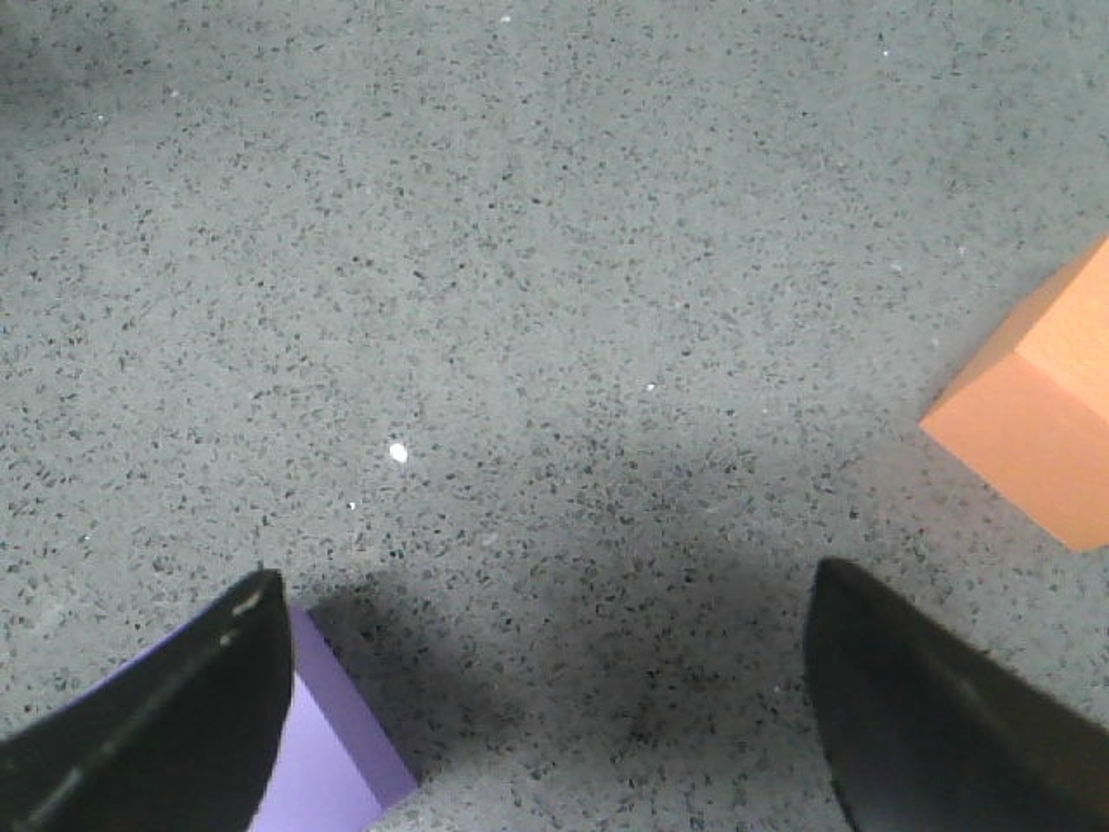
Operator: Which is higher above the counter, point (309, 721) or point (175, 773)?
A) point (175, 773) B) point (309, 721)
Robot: A) point (175, 773)
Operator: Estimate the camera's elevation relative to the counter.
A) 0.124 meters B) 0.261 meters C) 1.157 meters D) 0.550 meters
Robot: B) 0.261 meters
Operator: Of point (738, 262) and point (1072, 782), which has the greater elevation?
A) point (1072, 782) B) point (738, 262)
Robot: A) point (1072, 782)
